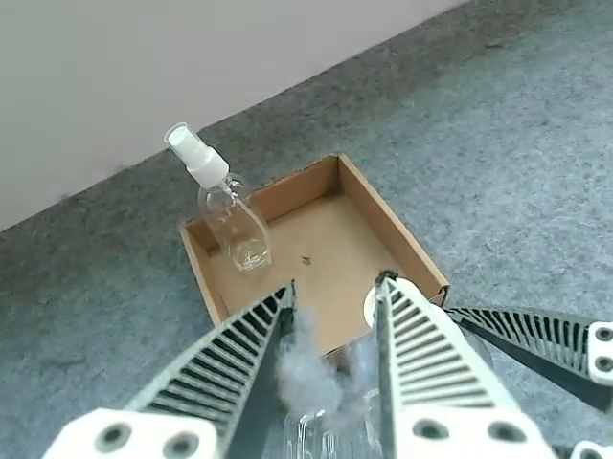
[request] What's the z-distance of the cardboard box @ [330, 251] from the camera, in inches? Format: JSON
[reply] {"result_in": 14.3}
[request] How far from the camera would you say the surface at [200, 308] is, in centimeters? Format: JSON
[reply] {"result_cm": 35.4}
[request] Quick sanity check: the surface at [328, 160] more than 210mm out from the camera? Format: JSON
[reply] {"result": true}
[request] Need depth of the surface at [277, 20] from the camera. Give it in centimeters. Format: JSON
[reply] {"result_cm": 44.2}
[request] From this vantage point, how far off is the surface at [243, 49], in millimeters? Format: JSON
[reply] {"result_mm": 443}
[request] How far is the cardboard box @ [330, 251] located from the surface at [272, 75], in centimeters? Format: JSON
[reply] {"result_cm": 23.1}
